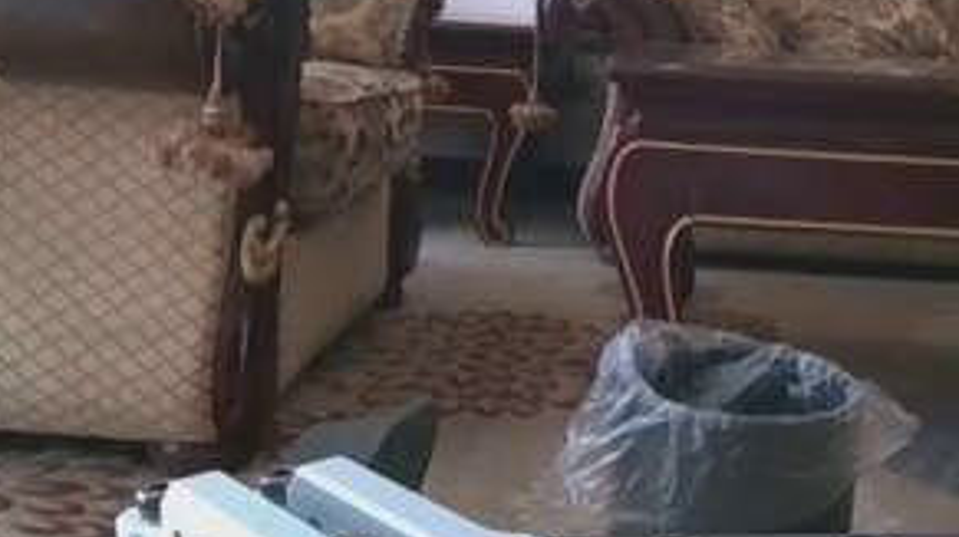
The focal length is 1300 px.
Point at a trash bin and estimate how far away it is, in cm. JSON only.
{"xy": [710, 429], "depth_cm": 104.9}
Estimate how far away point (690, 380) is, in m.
1.235
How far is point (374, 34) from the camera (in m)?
2.198
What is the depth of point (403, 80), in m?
2.049
